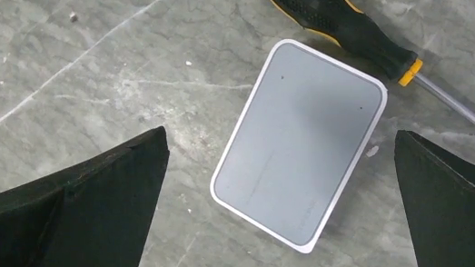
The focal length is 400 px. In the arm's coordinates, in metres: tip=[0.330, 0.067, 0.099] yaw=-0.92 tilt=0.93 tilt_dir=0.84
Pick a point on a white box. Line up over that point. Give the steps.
White box: pixel (299, 165)
Where the gripper would land: (316, 129)
Offset right in the picture: about -0.010 m
Offset up in the picture: about -0.020 m
Picture right, in the arm's axes = (cos(yaw), sin(yaw)) = (cos(-0.92), sin(-0.92)) = (0.606, -0.796)
Picture up, in the arm's axes = (-sin(yaw), cos(yaw)) = (0.796, 0.606)
Move = offset right * picture right + offset up * picture up = -0.010 * (0.606, -0.796) + (-0.020) * (0.796, 0.606) = (-0.022, -0.004) m
Target = tip + move = (0.330, 0.067) + (-0.022, -0.004) = (0.308, 0.063) m
Length of the move = sqrt((-0.022)^2 + (-0.004)^2) = 0.022 m
Already lined up (within 0.02 m)? 0.022 >= 0.02, so no
